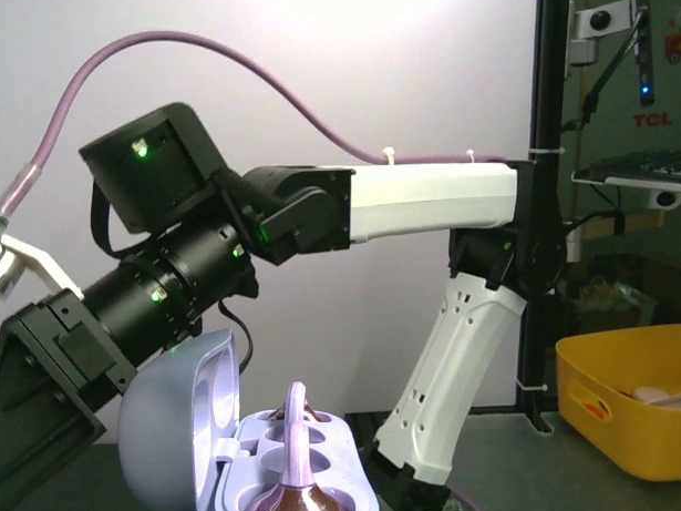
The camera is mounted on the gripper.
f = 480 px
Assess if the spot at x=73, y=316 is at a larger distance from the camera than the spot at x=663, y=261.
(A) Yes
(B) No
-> (B)
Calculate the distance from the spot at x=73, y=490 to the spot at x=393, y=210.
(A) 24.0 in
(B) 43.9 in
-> (A)
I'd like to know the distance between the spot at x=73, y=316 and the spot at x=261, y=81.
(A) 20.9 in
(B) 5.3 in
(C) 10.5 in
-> (A)
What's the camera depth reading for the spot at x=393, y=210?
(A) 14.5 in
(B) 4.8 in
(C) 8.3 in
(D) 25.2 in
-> (A)
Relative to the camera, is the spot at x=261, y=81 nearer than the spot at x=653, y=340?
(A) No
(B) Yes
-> (B)
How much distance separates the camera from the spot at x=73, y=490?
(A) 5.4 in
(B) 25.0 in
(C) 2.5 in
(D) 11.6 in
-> (B)
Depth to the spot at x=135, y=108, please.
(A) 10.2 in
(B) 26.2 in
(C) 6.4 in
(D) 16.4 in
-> (B)
